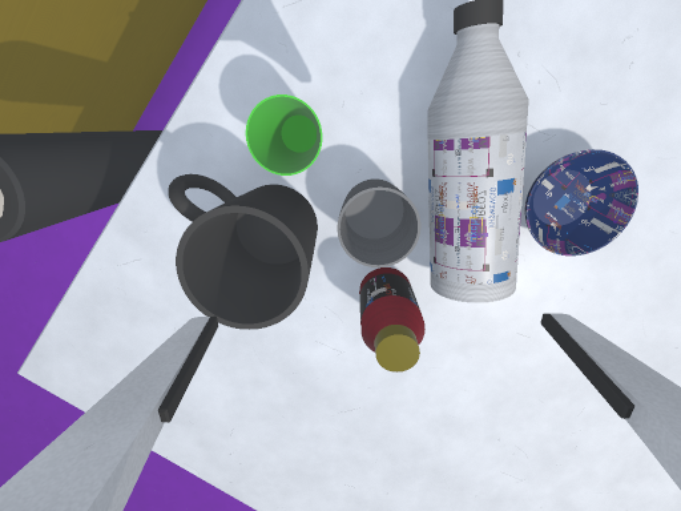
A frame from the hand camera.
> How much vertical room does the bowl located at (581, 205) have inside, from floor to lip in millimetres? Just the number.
27
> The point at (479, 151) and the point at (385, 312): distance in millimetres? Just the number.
125
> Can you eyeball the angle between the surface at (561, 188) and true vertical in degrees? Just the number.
90
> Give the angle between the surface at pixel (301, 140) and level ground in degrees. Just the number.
0
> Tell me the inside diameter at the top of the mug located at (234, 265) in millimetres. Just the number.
73
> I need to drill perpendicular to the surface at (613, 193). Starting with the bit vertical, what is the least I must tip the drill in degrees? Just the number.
57
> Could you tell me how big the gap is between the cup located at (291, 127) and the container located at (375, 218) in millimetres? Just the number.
36
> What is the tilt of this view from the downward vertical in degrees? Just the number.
20
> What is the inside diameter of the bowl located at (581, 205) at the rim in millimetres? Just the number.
78
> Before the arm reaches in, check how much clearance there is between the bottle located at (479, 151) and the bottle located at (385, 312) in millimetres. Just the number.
15
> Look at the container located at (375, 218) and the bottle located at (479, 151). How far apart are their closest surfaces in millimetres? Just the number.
12
